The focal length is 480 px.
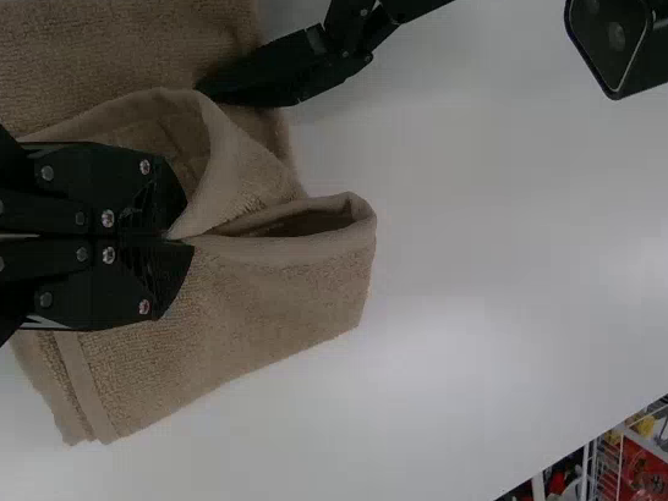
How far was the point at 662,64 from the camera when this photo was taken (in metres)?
0.161

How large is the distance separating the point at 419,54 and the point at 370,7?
110 millimetres

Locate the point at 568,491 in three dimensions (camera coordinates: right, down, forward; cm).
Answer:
(90.5, 93.6, 184.3)

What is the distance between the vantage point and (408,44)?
33.4 centimetres

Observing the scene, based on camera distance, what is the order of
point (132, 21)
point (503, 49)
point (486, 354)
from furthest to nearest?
1. point (486, 354)
2. point (503, 49)
3. point (132, 21)

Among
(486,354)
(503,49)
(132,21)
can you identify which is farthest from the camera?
(486,354)

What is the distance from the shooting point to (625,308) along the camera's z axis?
52.2 cm

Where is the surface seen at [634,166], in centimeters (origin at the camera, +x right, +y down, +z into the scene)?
(30.4, -8.5, 47.0)

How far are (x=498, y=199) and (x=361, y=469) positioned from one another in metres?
0.259

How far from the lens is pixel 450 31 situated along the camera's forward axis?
13.59 inches

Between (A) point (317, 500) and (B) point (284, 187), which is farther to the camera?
(A) point (317, 500)

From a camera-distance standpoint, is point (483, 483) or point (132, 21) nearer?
point (132, 21)

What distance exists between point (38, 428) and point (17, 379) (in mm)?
35

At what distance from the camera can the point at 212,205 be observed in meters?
0.235

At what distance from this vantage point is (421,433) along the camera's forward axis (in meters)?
0.435

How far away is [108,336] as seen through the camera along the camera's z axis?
0.260m

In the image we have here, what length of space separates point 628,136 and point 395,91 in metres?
0.270

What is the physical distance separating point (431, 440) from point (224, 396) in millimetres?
206

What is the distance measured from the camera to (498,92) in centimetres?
37.7

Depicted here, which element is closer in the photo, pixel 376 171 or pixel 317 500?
pixel 376 171

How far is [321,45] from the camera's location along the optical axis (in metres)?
0.262

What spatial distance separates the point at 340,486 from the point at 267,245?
25.9 cm

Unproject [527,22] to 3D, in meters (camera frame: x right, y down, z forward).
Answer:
(0.155, -0.183, 0.372)
